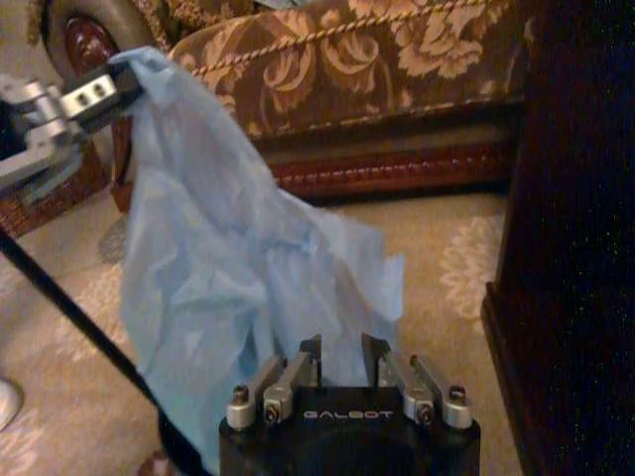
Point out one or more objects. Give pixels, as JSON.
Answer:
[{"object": "garbage bag", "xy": [238, 278]}]

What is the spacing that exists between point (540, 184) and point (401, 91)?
35.3 cm

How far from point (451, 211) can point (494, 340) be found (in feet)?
1.275

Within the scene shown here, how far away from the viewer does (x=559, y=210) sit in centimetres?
55.1

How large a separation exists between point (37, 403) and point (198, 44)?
76.0 centimetres

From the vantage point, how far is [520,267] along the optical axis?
0.611 meters

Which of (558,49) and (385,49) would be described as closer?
(558,49)

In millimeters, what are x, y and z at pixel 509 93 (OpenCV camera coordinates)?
(438, -264, 745)

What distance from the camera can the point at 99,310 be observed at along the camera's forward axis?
92.7cm

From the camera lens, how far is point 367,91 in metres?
0.783

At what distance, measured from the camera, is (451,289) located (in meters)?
0.783

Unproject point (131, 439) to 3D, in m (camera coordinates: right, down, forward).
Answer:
(-0.389, 0.299, 0.652)

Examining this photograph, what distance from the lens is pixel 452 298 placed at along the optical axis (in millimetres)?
766

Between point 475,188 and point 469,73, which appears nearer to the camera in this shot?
point 469,73

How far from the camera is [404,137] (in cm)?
91.2

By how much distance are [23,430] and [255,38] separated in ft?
2.804

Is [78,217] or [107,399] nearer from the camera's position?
[107,399]

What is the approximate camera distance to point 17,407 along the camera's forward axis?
73.1cm
